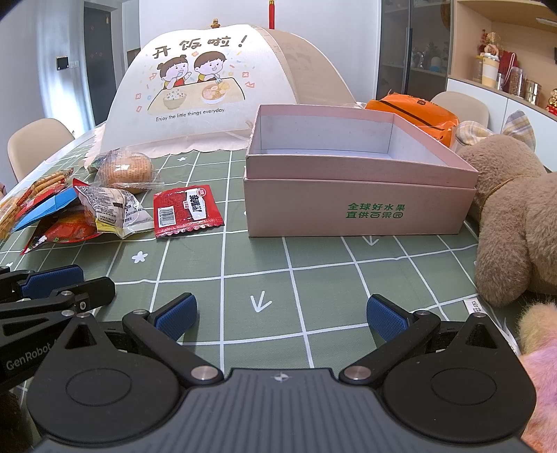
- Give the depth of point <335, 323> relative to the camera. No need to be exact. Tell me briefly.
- That's 0.15 m.
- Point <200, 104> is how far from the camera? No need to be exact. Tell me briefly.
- I'd say 0.36 m.
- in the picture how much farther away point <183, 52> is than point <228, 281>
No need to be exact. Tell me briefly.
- The gap is 0.18 m.
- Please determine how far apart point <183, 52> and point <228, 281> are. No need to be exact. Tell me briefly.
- Best guess: 0.42 m.
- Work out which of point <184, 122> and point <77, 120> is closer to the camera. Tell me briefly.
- The closer one is point <184, 122>.
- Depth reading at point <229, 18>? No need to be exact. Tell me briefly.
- About 1.32 m from the camera.
